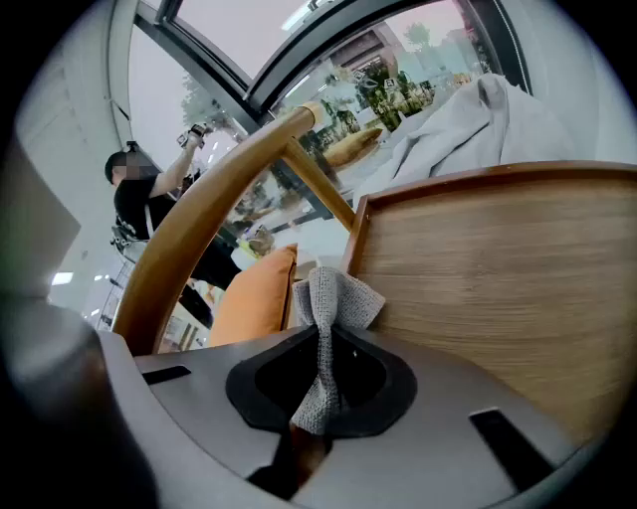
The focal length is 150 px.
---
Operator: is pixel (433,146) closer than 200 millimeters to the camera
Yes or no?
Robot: No
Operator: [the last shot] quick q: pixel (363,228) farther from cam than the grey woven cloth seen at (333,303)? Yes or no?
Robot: Yes
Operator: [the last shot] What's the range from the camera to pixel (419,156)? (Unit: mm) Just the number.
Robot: 321
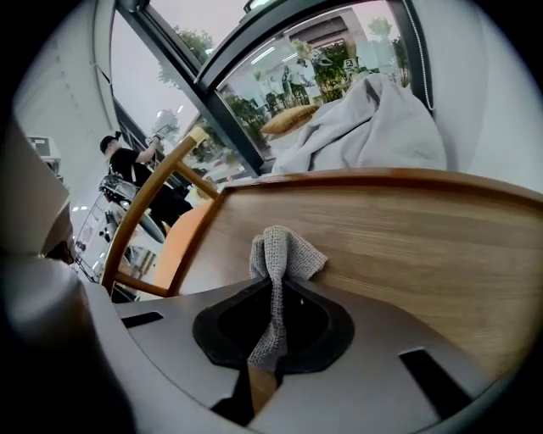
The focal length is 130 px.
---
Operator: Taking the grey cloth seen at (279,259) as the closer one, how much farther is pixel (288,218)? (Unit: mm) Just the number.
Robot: 36
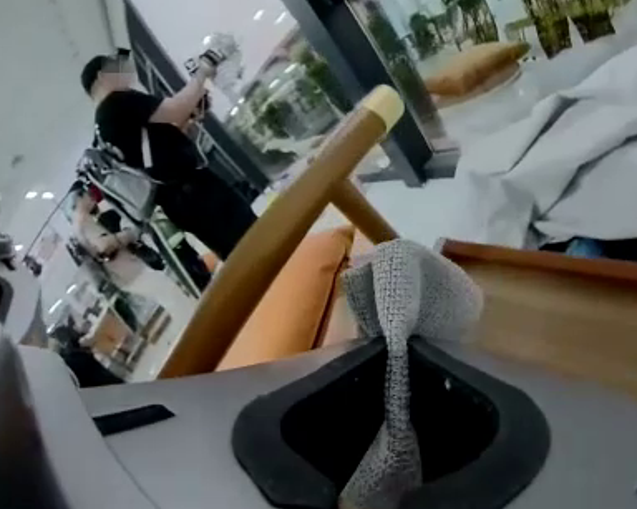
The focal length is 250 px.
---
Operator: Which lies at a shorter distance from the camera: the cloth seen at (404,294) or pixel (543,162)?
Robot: cloth seen at (404,294)
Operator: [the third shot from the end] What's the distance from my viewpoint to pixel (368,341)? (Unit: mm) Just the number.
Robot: 78
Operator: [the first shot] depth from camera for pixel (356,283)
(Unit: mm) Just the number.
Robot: 112
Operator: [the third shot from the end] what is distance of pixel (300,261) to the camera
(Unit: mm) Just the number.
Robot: 576
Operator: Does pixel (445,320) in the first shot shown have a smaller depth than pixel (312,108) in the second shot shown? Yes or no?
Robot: Yes
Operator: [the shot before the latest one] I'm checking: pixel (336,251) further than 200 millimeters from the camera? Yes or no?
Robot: No
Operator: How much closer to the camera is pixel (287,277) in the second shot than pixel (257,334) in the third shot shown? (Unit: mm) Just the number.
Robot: 410
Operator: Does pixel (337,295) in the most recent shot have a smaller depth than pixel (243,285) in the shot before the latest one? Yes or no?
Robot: No
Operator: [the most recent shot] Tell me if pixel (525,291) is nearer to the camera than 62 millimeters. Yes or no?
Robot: No
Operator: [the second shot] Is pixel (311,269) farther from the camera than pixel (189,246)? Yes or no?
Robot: No
